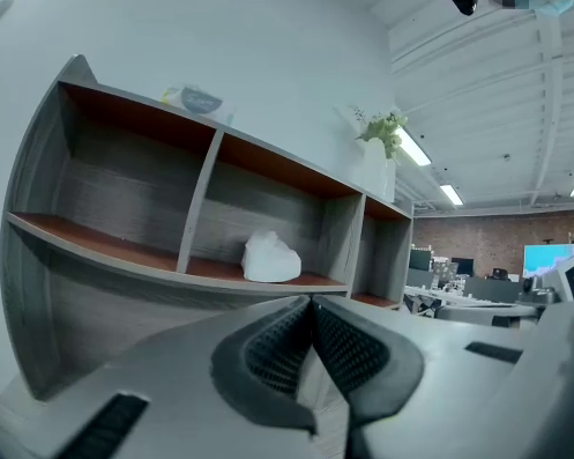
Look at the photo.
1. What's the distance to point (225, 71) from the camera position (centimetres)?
33 centimetres or so.
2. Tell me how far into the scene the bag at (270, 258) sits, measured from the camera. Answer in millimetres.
Approximately 279 millimetres.
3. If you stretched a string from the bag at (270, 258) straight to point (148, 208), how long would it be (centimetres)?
Roughly 25 centimetres in a straight line.
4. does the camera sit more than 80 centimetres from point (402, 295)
no
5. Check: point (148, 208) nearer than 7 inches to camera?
no
